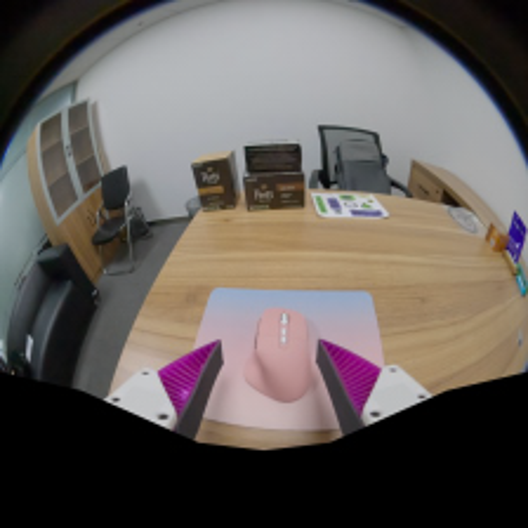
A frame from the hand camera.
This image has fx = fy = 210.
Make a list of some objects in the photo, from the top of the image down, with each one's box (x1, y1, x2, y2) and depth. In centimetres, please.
black chair: [309, 125, 412, 198]; 98.7 cm
black and brown box: [245, 139, 302, 172]; 43.5 cm
black and brown box: [191, 151, 240, 212]; 48.1 cm
black chair: [92, 165, 151, 276]; 179.1 cm
black and brown box: [243, 172, 304, 210]; 48.4 cm
black backpack: [130, 207, 151, 240]; 194.6 cm
pink and blue mousepad: [196, 288, 384, 431]; 26.9 cm
pink computer mouse: [245, 309, 314, 403]; 20.1 cm

